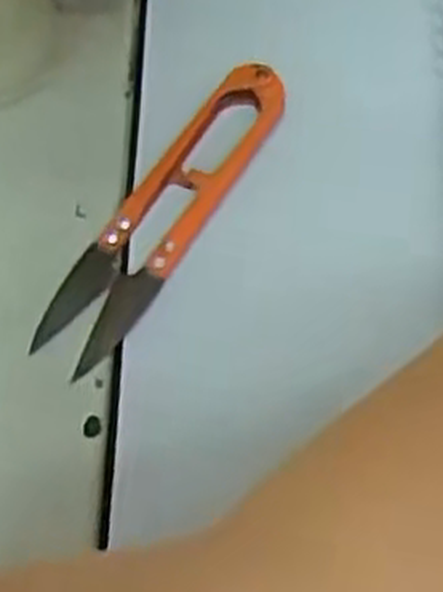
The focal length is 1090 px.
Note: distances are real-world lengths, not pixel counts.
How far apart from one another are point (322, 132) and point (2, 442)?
5.48 inches

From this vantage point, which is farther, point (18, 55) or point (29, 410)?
point (18, 55)

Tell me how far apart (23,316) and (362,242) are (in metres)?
0.104

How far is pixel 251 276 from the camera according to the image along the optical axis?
322 millimetres

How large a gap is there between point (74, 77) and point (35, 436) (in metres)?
0.128

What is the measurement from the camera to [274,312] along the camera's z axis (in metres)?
0.318

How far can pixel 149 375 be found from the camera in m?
0.305

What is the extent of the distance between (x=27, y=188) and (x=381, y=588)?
6.80 inches

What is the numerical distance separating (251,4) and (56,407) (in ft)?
0.558

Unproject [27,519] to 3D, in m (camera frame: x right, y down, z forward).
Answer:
(-0.051, 0.059, 0.290)

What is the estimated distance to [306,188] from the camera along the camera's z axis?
0.335 metres

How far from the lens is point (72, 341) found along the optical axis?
312 mm

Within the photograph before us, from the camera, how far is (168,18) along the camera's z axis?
38.3 cm

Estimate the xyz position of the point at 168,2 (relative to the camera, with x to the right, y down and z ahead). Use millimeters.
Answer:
(-19, -106, 386)

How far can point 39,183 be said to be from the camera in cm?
34.3

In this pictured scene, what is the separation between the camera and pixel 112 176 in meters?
0.340

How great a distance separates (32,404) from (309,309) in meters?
0.084

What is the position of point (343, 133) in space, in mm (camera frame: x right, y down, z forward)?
(39, -52, 348)

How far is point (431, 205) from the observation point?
34.0 cm
